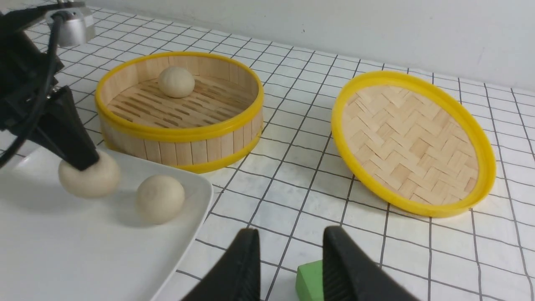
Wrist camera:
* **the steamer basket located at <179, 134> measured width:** 20.4 centimetres.
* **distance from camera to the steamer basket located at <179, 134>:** 44.0 centimetres.
